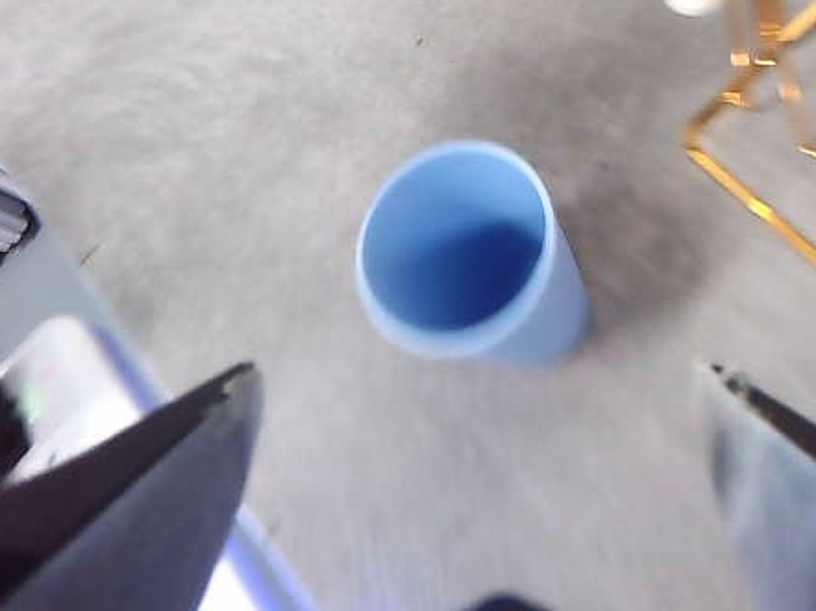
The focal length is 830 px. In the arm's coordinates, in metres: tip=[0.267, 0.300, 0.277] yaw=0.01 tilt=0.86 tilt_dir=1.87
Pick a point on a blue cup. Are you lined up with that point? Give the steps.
Blue cup: at (465, 261)
Going straight down, the gripper lands at: (679, 529)
Gap right in the image ≈ -0.085 m
Gap up in the image ≈ 0.118 m
Image right, in the arm's axes = (cos(yaw), sin(yaw)) = (cos(0.01), sin(0.01)) = (1.000, 0.010)
Image up, in the arm's axes = (-sin(yaw), cos(yaw)) = (-0.010, 1.000)
Move = gap right · image right + gap up · image up = -0.085 · (1.000, 0.010) + 0.118 · (-0.010, 1.000) = (-0.086, 0.117) m
New position = tip + move = (0.267, 0.300) + (-0.086, 0.117) = (0.181, 0.417) m
Length of the move = √((-0.086)² + 0.117²) = 0.145 m
Lined up (within 0.02 m)? 0.145 ≥ 0.02, so no
